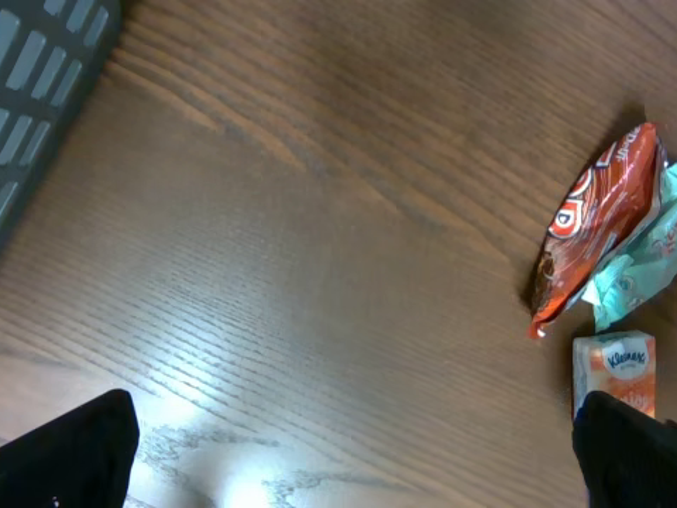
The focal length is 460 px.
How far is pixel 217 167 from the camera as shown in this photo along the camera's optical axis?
12.11 inches

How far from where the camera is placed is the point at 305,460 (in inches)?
12.97

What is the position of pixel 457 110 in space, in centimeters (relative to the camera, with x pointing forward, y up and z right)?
(31.7, 10.0, 8.4)

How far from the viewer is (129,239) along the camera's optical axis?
1.007 ft

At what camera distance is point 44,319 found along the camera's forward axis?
1.006 ft

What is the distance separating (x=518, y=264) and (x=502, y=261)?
0.012 metres

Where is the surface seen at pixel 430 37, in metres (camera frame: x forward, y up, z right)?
(0.312, 0.149, 0.064)

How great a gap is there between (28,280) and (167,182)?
11.0 centimetres

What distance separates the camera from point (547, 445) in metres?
0.345

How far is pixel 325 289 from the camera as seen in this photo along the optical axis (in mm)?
320

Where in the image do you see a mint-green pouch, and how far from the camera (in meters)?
[656, 247], 0.294 meters

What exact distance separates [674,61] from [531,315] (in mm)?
217

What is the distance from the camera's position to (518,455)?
343 mm

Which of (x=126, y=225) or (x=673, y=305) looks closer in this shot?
(x=126, y=225)

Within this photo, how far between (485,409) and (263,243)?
20.5cm

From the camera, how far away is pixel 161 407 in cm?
31.8

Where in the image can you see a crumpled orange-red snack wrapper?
(600,225)

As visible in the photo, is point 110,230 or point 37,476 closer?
point 37,476

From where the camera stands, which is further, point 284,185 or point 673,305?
point 673,305
